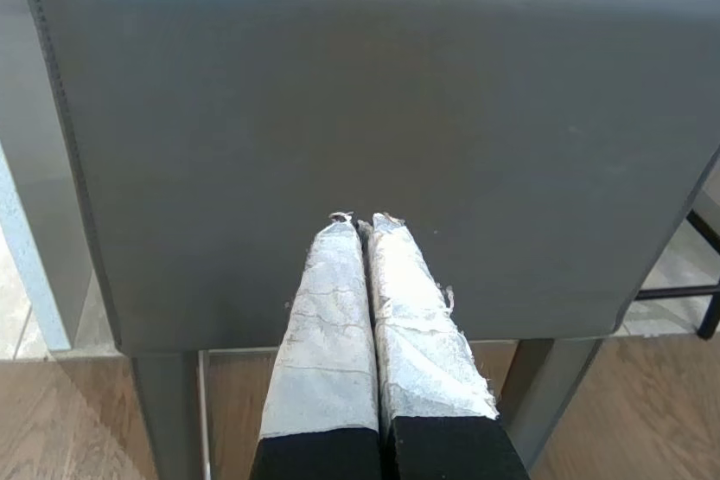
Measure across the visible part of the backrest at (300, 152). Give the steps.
Actual size ≈ 35.8 cm
Edges: (69, 152), (716, 152)
Apparent size = 716 - 69 = 647 px
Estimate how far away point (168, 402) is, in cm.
43.9
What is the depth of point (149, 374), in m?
0.415
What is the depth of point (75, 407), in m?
0.970
